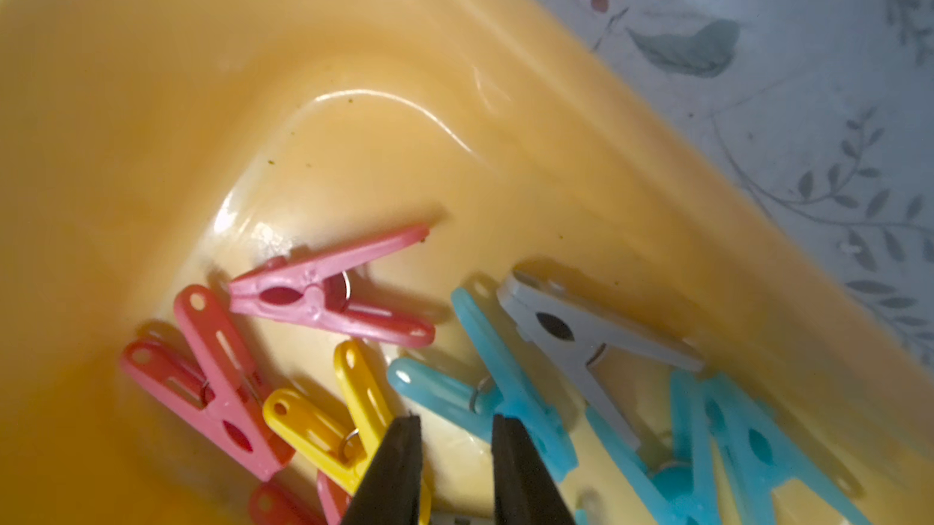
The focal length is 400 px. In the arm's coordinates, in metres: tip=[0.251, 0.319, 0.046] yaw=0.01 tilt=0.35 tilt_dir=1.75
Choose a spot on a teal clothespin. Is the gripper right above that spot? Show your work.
Teal clothespin: pixel (508, 390)
Where the gripper would land: (461, 396)
Gap right in the picture ~ 0.013 m
Gap up in the picture ~ 0.004 m
Picture right, in the arm's axes = (cos(yaw), sin(yaw)) = (cos(0.01), sin(0.01)) = (1.000, 0.010)
Picture up, in the arm's axes = (-sin(yaw), cos(yaw)) = (-0.010, 1.000)
Move = gap right * picture right + gap up * picture up = 0.013 * (1.000, 0.010) + 0.004 * (-0.010, 1.000) = (0.013, 0.004) m
New position = tip + move = (0.251, 0.319) + (0.013, 0.004) = (0.264, 0.323) m
Length of the move = sqrt(0.013**2 + 0.004**2) = 0.014 m
Lined up (within 0.02 m)? 0.014 < 0.02, so yes
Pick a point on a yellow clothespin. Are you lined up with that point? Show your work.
Yellow clothespin: pixel (373, 408)
Where the gripper would land: (461, 396)
Gap right in the picture ~ -0.024 m
Gap up in the picture ~ -0.003 m
Picture right, in the arm's axes = (cos(yaw), sin(yaw)) = (cos(0.01), sin(0.01)) = (1.000, 0.010)
Picture up, in the arm's axes = (-sin(yaw), cos(yaw)) = (-0.010, 1.000)
Move = gap right * picture right + gap up * picture up = -0.024 * (1.000, 0.010) + (-0.003) * (-0.010, 1.000) = (-0.024, -0.003) m
New position = tip + move = (0.251, 0.319) + (-0.024, -0.003) = (0.227, 0.316) m
Length of the move = sqrt((-0.024)**2 + (-0.003)**2) = 0.024 m
Lined up (within 0.02 m)? 0.024 >= 0.02, so no
